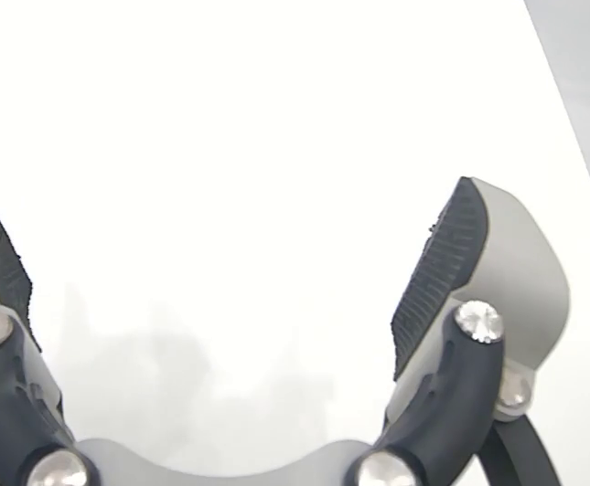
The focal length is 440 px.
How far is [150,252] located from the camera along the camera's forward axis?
0.734 ft

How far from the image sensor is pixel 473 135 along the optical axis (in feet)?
1.043

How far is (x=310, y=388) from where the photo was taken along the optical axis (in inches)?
8.55

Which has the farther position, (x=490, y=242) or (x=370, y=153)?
(x=370, y=153)

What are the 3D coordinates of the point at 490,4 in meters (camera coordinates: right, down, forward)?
(0.190, -0.226, 0.410)

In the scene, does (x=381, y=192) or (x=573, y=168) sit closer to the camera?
(x=381, y=192)

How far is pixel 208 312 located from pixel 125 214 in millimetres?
68

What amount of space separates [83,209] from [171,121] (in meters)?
0.076

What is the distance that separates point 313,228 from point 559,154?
0.203 metres

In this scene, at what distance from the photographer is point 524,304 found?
8.8cm

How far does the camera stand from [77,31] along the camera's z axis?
27.4 cm

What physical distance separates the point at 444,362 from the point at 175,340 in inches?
6.11

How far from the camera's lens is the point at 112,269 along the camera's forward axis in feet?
0.706

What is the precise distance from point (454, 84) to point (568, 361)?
0.655 ft

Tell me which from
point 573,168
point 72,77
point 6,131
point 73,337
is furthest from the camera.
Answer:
point 573,168

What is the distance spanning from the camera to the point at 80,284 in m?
0.208

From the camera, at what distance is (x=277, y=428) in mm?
207

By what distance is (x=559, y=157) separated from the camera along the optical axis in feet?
1.079

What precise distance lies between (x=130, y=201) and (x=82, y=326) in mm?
67

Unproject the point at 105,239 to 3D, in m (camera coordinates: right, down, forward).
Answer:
(-0.097, 0.001, 0.220)

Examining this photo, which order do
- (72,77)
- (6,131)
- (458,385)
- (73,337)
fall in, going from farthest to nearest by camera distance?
(72,77) > (6,131) > (73,337) > (458,385)

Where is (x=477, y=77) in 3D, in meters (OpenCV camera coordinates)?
(0.145, -0.129, 0.351)

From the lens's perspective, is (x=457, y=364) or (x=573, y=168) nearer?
(x=457, y=364)
